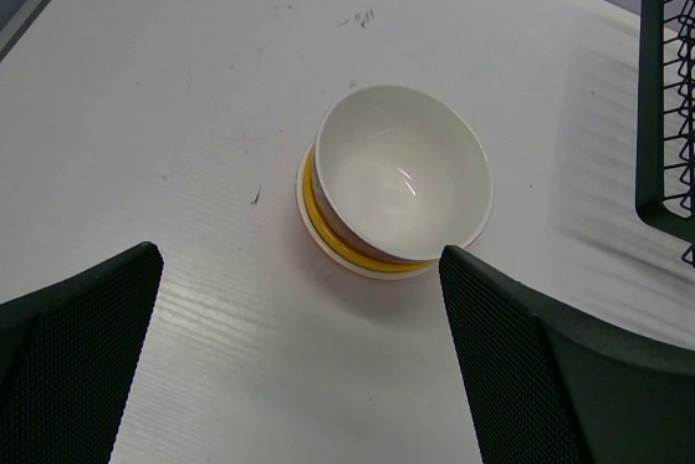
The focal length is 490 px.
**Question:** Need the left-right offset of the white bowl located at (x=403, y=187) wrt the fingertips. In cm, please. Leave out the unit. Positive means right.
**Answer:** +6.4

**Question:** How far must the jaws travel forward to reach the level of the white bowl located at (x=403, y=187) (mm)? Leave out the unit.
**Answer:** 140

